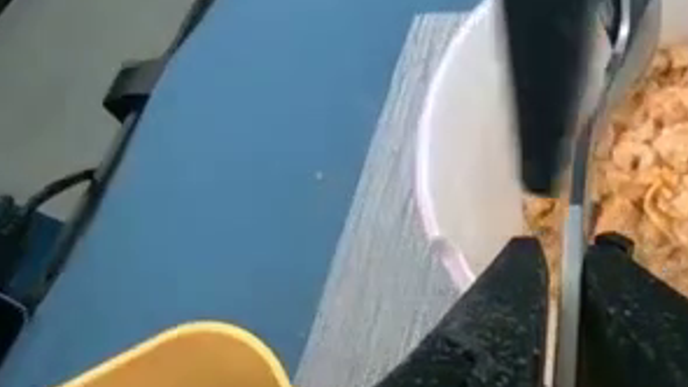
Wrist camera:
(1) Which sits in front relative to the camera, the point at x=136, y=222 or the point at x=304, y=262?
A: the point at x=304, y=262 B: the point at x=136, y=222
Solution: A
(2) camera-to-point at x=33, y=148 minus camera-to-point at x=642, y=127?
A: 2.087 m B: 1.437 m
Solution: B
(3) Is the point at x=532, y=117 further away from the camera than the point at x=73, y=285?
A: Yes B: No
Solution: B
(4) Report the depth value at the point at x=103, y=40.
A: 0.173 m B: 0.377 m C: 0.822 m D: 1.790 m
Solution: D
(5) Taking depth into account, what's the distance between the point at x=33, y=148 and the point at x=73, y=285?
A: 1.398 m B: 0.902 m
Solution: A
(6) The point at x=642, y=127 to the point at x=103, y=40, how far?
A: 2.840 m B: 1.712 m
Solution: B
